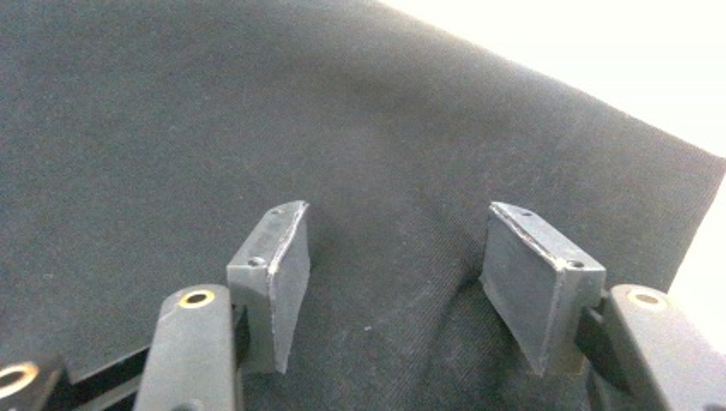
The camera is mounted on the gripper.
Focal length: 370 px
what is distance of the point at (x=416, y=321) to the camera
around 4.0 in
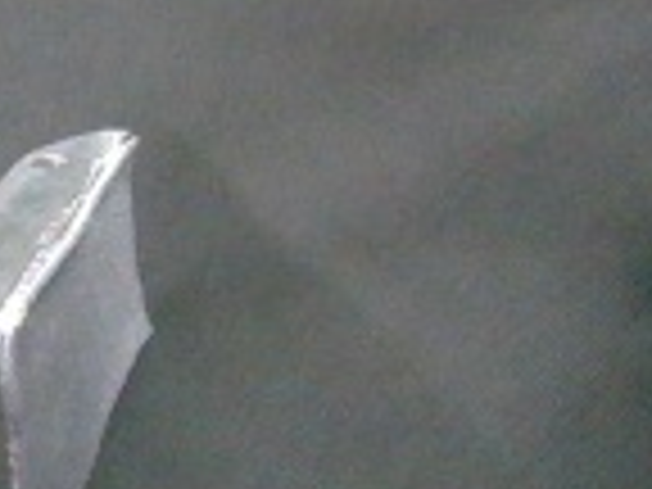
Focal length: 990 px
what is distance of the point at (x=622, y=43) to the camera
around 5.3 in
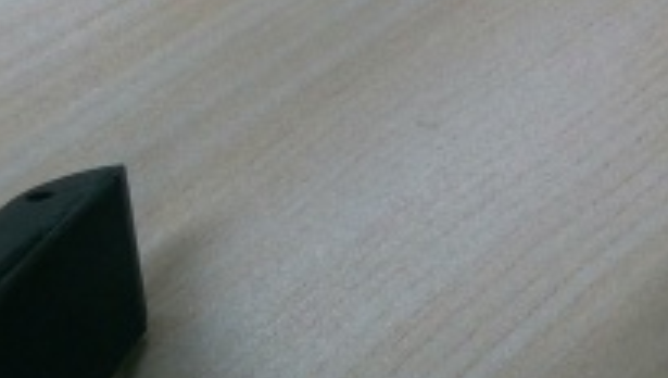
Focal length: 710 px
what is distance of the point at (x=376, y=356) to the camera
around 3.9 in
